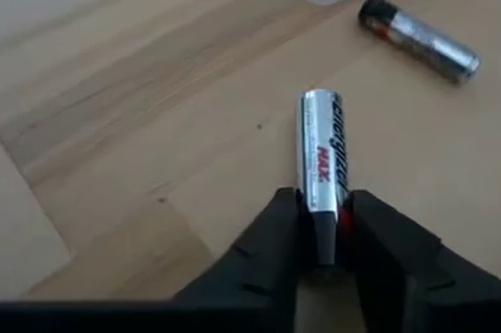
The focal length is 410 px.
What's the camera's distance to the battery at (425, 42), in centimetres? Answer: About 11.3 centimetres
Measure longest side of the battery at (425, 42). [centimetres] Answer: About 3.6 centimetres
